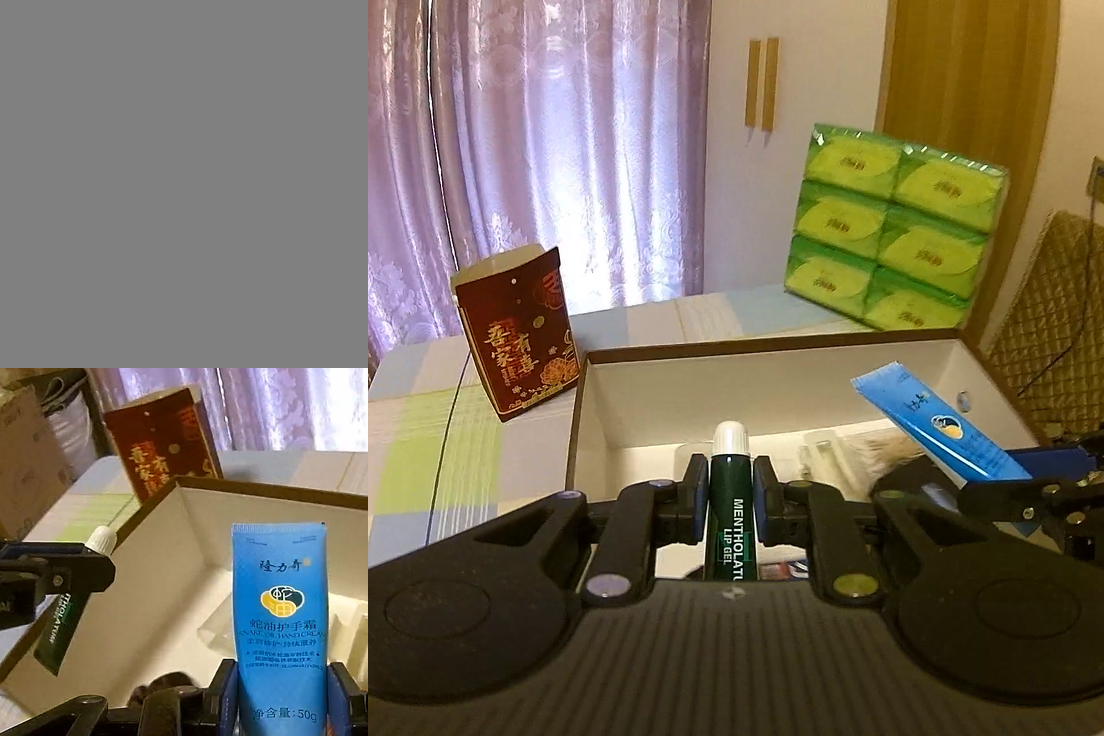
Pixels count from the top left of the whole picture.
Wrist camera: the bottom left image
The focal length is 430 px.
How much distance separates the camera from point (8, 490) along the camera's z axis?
4.027ft

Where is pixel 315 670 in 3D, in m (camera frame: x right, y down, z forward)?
(0.039, 0.036, 0.125)

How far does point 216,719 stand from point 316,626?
0.054m

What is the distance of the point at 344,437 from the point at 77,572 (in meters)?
1.385

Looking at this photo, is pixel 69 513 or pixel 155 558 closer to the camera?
pixel 155 558

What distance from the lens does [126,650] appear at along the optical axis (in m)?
0.388

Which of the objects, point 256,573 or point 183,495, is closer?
point 256,573

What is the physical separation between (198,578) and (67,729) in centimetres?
37.7

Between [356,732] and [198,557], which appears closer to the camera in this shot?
[356,732]

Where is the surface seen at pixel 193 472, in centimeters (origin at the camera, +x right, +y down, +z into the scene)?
(0.9, -9.2, 50.2)

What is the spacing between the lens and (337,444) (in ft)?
4.666

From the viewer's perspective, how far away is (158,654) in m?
0.402

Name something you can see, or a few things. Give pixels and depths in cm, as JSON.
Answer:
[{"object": "blue hand cream tube", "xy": [281, 624], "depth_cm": 13.5}]

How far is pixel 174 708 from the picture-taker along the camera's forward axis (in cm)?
8.9

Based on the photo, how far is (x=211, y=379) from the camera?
4.634 ft

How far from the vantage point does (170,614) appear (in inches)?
16.89

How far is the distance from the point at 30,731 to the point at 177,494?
347 mm

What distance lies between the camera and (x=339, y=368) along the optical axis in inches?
48.88
